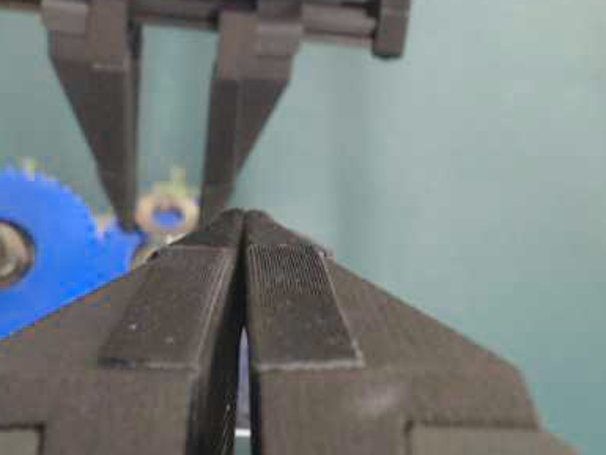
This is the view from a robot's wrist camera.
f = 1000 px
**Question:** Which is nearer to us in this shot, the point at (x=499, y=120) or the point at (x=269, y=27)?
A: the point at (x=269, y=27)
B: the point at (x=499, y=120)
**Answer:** A

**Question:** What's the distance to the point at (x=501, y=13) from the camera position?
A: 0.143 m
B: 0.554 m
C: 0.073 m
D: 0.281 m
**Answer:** B

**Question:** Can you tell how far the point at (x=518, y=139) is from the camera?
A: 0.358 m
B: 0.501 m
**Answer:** B

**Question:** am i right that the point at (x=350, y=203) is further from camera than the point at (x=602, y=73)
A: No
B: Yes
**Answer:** A

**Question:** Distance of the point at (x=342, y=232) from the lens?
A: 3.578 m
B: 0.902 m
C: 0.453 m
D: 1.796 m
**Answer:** C

